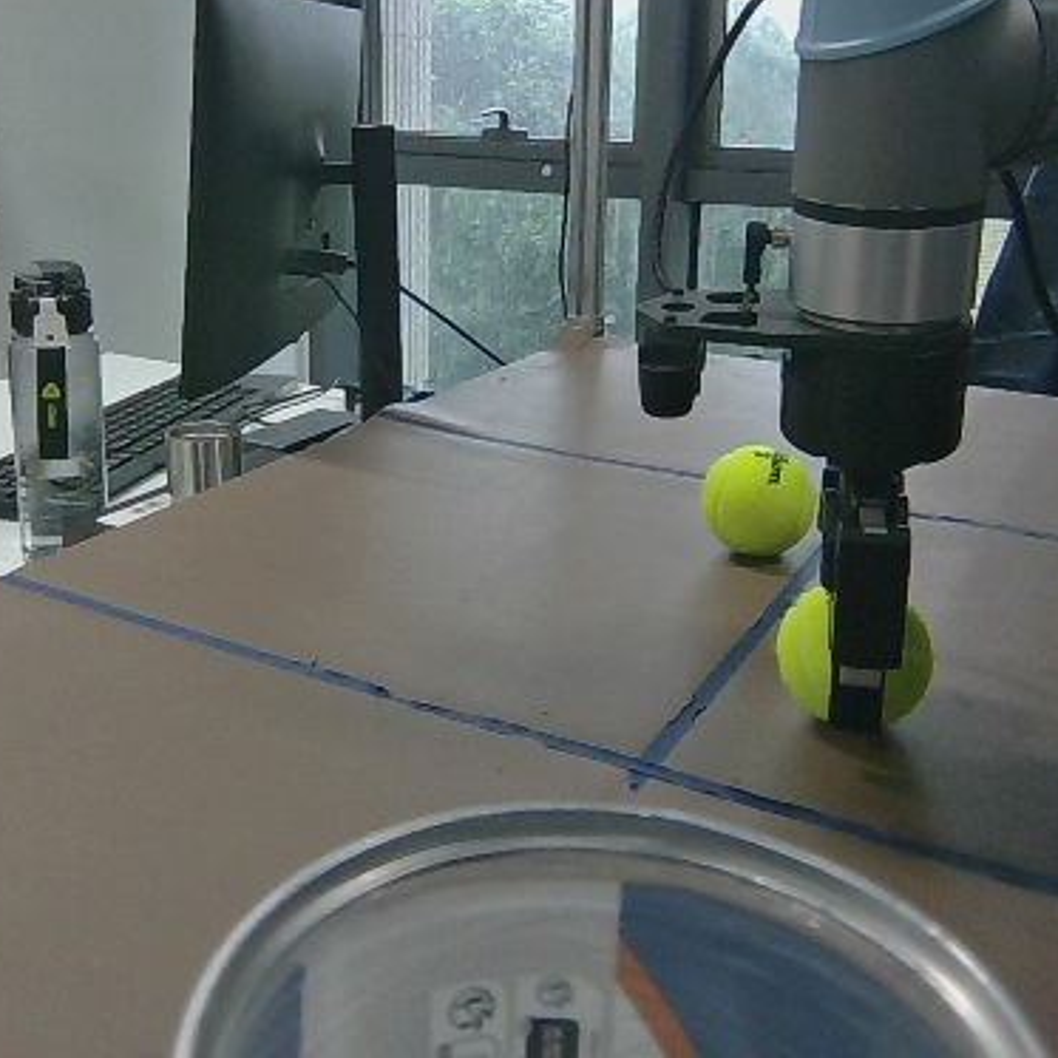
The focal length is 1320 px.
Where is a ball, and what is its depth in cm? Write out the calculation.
Position in the image: (755, 489)
Opposite edges: (760, 446), (760, 554)
Apparent size = 554 - 446 = 108 px
Physical size ≈ 6.4 cm
Distance = focal length · physical size / apparent size = 1320 · 6.4 / 108 = 78.2 cm
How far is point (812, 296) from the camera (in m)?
0.51
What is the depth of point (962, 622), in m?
0.71
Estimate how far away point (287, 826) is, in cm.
51.9
